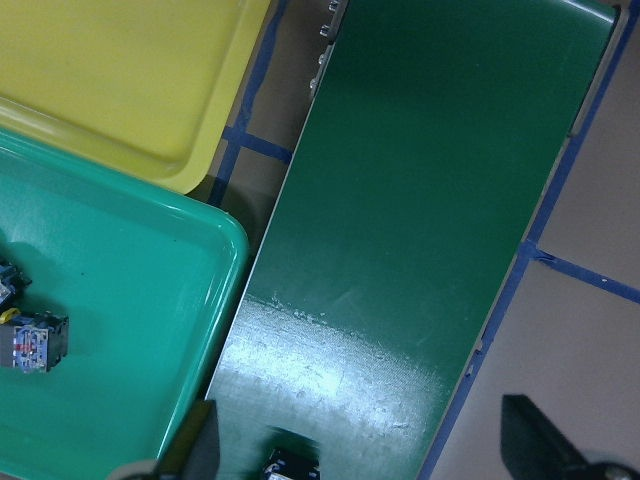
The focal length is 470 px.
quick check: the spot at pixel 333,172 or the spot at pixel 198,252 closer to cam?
the spot at pixel 333,172
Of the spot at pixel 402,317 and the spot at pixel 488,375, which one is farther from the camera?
the spot at pixel 488,375
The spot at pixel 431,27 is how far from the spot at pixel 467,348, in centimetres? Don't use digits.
twenty centimetres
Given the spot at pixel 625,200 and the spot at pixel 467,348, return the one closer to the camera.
the spot at pixel 467,348
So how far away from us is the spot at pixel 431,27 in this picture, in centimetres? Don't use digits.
twenty-seven centimetres
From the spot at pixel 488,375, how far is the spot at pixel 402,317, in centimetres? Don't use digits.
thirteen centimetres
